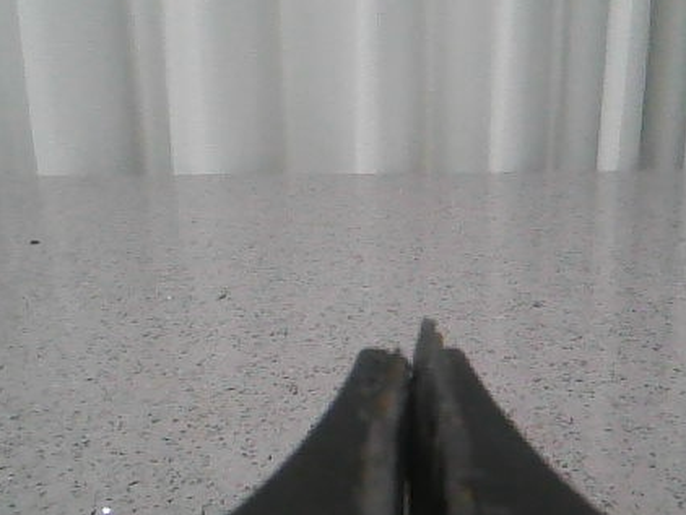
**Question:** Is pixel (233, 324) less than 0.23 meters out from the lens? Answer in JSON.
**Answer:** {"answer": false}

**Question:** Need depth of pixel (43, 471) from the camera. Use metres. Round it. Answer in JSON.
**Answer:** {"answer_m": 0.31}

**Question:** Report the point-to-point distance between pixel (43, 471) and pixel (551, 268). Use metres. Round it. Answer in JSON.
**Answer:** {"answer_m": 0.32}

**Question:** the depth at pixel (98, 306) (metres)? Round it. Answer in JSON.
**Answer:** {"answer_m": 0.47}

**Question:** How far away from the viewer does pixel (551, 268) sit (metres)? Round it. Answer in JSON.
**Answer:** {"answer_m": 0.50}

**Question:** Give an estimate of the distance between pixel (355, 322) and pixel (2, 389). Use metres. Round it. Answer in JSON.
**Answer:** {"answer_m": 0.17}

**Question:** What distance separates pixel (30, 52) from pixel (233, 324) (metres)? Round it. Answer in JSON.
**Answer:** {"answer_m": 0.44}

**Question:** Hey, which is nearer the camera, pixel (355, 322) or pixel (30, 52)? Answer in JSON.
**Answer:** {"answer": "pixel (355, 322)"}

